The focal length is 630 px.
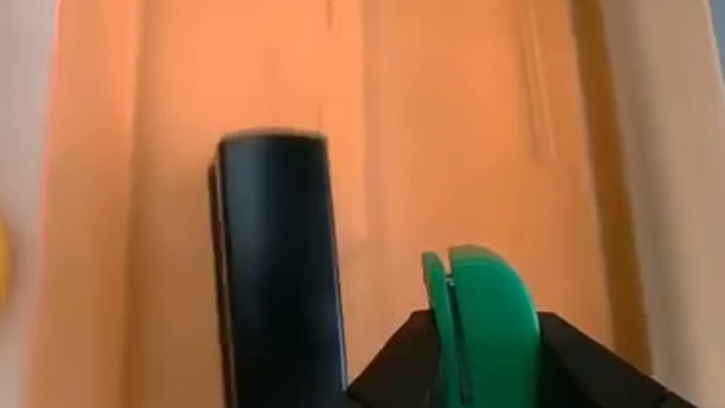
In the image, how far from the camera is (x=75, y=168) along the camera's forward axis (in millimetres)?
199

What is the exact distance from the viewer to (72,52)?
20.9cm

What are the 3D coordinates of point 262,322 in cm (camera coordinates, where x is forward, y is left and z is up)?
(15.0, 2.3, -2.8)

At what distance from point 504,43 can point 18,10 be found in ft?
0.549

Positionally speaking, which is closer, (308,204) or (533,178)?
(308,204)

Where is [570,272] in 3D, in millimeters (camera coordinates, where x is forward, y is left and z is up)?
(221, -76, -25)

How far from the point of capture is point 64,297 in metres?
0.188

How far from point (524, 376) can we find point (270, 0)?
0.586 ft

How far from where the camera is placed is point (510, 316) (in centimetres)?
9.2

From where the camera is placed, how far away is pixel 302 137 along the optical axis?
6.18 inches

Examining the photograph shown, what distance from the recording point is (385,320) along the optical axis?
202 mm

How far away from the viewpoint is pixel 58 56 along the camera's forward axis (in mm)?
208

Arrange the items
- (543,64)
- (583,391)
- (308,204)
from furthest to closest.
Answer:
(543,64) > (308,204) > (583,391)

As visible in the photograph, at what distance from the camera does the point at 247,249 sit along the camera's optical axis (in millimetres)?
151

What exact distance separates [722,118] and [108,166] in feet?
0.648

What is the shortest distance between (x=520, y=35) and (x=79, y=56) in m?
0.158

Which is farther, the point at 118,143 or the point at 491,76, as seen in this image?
the point at 491,76

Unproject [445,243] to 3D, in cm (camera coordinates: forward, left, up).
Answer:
(21.4, -2.9, -1.4)

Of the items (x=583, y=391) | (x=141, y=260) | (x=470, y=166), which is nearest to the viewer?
(x=583, y=391)

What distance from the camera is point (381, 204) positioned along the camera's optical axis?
213 mm

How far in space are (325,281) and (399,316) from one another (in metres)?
0.058

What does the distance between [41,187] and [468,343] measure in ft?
0.508

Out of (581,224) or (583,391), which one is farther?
(581,224)
